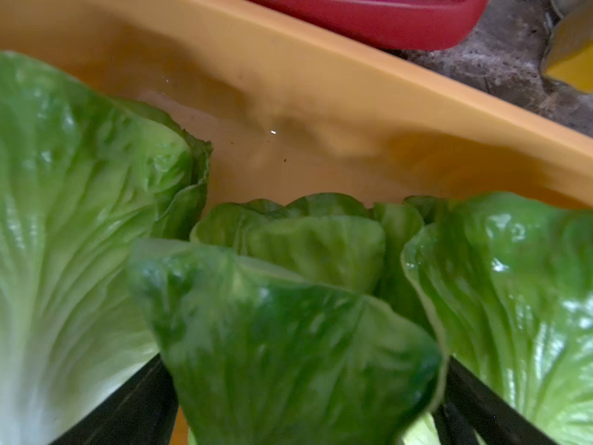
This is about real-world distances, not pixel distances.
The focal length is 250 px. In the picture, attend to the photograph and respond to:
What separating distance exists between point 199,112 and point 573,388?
0.715 feet

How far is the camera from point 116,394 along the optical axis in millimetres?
73

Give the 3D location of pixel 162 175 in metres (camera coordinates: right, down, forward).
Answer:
(-0.049, -0.016, 0.092)

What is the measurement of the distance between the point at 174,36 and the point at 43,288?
0.116m

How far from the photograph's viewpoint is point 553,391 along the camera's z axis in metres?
0.087

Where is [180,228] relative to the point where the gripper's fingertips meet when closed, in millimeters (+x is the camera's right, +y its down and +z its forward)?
(-49, -48, 7)

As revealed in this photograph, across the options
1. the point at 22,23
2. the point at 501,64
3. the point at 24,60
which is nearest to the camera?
the point at 24,60

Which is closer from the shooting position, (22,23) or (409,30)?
(22,23)

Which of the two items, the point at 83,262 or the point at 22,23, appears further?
the point at 22,23

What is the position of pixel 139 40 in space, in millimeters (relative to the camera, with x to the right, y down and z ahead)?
(-80, -87, 129)

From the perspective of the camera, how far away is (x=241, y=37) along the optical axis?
0.374ft

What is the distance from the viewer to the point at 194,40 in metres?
0.123

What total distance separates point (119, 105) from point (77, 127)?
0.049 feet

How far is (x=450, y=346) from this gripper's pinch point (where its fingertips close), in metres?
0.060

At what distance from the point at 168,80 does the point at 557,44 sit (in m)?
0.266

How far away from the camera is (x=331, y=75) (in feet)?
0.384

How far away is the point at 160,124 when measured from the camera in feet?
0.305

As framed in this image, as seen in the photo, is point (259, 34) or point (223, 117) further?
point (223, 117)

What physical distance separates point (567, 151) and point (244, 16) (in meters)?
0.155

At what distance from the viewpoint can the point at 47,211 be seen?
7.5 cm

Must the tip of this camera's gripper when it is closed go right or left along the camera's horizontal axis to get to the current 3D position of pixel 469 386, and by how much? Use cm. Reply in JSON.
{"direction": "right", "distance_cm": 4.9}

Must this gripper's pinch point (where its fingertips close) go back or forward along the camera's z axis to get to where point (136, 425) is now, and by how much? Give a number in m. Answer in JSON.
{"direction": "back", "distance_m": 0.022}

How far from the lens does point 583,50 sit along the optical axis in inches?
6.08

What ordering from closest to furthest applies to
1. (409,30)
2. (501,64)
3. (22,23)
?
(22,23), (409,30), (501,64)

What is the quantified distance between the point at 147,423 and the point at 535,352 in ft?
0.439

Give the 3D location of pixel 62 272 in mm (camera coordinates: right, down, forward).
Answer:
(-74, 15, 80)

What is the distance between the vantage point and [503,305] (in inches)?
3.53
